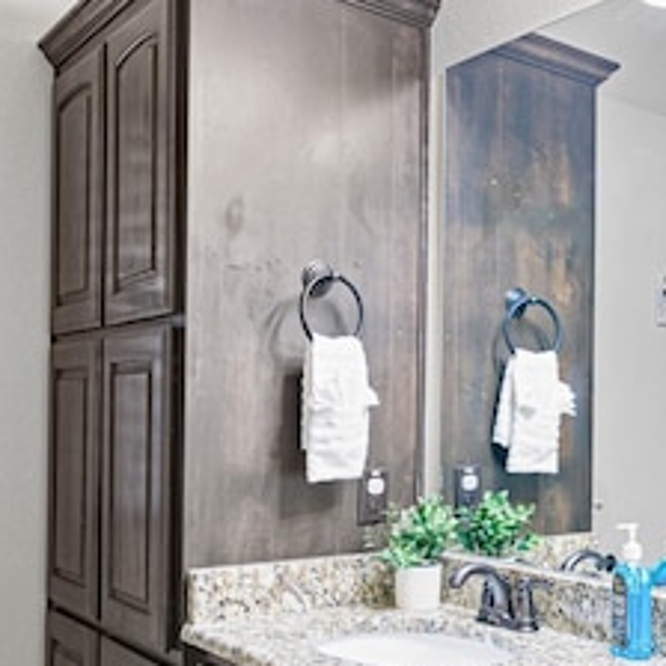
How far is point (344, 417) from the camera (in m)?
2.12
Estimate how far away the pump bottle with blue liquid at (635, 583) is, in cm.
175.8
